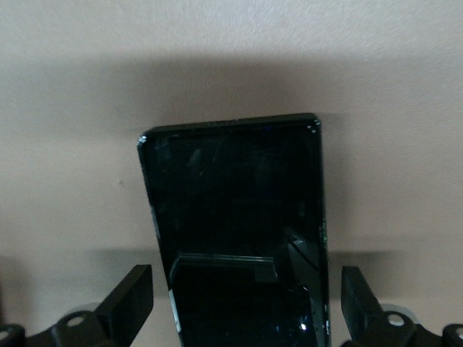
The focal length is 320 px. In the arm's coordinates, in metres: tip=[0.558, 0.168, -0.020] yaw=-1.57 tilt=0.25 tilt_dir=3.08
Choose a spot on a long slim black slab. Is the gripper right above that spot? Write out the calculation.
Long slim black slab: at (236, 214)
Going straight down, the gripper lands at: (247, 273)
Error right in the image ≈ -0.001 m
Error up in the image ≈ 0.047 m
Image right, in the arm's axes = (cos(yaw), sin(yaw)) = (cos(-1.57), sin(-1.57)) = (0.001, -1.000)
Image up, in the arm's axes = (-sin(yaw), cos(yaw)) = (1.000, 0.001)
Move = error right · image right + error up · image up = -0.001 · (0.001, -1.000) + 0.047 · (1.000, 0.001) = (0.047, 0.001) m
New position = tip + move = (0.558, 0.168) + (0.047, 0.001) = (0.605, 0.169) m
Length of the move = √(0.047² + 0.001²) = 0.047 m
Lined up (within 0.02 m)? 0.047 ≥ 0.02, so no
